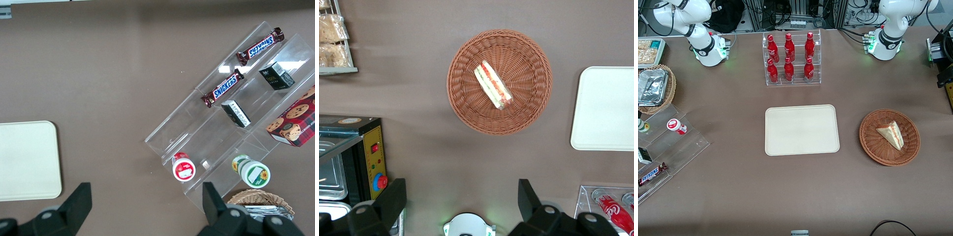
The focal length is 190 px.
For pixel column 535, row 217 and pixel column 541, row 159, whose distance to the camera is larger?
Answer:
That would be pixel column 541, row 159.
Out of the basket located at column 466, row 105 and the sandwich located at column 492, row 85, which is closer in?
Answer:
The sandwich sits closer.
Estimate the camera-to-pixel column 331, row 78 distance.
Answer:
Depth: 61.0 centimetres.
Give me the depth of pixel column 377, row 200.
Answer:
Estimated at 11.5 centimetres.
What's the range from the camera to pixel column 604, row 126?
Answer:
Close to 60.7 centimetres.
